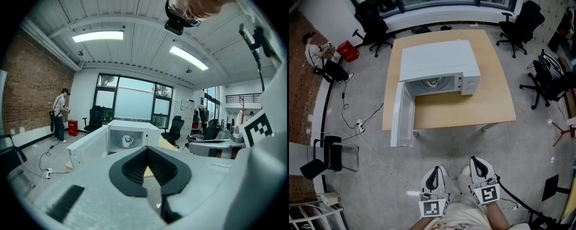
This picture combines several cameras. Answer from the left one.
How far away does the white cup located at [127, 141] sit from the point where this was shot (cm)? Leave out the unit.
56.1
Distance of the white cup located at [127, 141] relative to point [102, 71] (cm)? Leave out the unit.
327.6
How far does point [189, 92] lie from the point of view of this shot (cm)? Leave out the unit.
314.4
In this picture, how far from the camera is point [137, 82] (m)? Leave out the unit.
2.874
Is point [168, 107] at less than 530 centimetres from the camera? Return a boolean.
true
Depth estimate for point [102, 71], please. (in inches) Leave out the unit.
94.5
